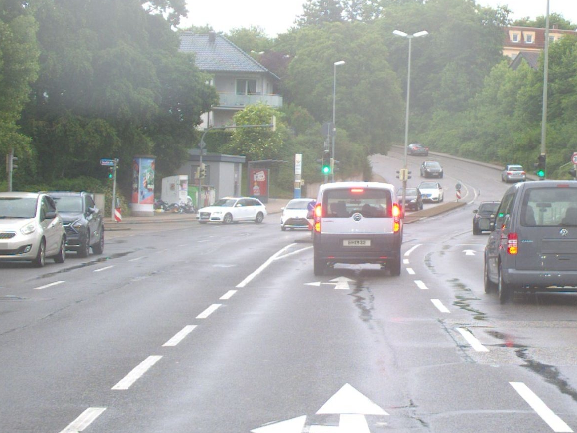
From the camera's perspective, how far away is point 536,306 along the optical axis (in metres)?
24.4

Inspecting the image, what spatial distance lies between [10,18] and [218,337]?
1240 inches

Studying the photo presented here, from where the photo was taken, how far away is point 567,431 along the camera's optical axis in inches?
445

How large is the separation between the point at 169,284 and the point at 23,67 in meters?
20.6

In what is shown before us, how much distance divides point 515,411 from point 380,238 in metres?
20.7

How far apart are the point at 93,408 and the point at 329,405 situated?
5.61 ft

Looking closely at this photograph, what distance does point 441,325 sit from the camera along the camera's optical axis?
66.4ft

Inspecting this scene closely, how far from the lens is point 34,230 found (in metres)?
36.0

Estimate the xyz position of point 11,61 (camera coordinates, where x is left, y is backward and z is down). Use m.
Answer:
(7.68, -47.46, -4.25)

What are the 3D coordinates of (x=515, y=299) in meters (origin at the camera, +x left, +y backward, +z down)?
(-3.28, -24.43, 1.19)

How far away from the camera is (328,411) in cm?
1227

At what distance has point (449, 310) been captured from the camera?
2312 cm

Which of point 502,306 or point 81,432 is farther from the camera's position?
point 502,306

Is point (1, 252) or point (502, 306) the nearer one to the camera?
point (502, 306)

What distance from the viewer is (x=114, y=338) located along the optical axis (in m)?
18.3

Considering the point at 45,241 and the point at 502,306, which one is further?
the point at 45,241

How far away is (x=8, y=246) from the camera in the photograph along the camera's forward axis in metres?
35.8

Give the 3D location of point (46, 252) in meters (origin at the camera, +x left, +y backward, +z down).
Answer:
(5.10, -36.07, 0.76)

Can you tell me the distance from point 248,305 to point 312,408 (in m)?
11.6

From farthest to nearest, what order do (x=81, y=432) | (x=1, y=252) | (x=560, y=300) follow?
(x=1, y=252) > (x=560, y=300) > (x=81, y=432)

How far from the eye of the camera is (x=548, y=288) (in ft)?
81.5

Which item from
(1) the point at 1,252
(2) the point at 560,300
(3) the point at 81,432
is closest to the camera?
(3) the point at 81,432

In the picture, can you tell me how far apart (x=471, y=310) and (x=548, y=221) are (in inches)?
78.5
